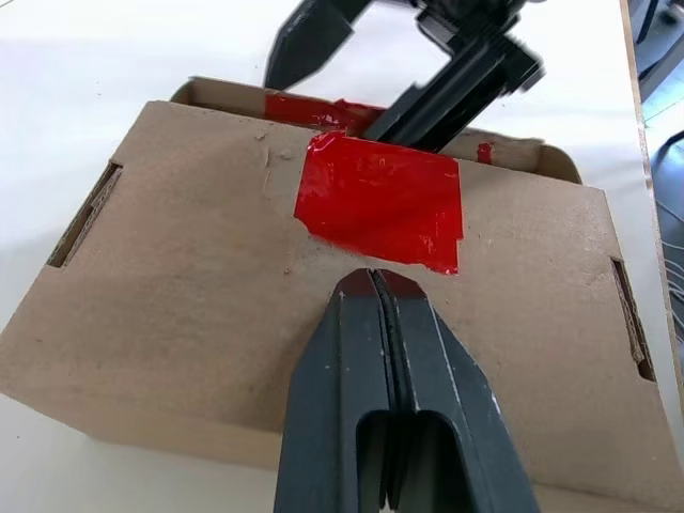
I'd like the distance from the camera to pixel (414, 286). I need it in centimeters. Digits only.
8.7
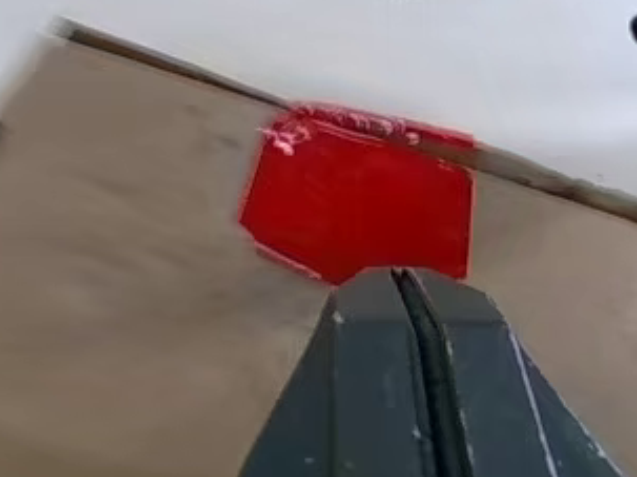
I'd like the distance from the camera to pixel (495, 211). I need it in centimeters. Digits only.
17.4
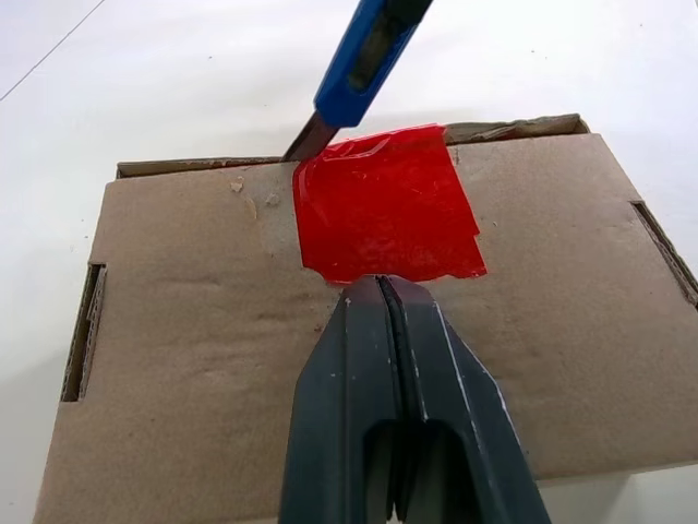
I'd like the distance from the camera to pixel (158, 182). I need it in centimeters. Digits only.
12.1
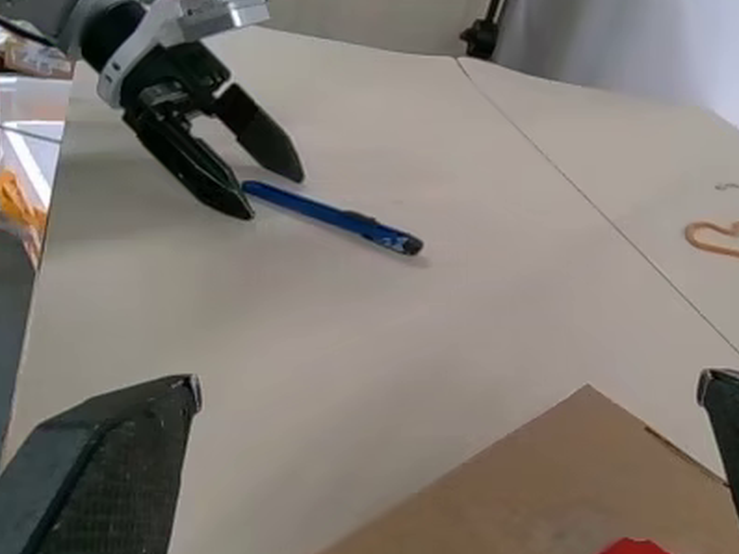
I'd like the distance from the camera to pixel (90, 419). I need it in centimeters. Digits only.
7.7
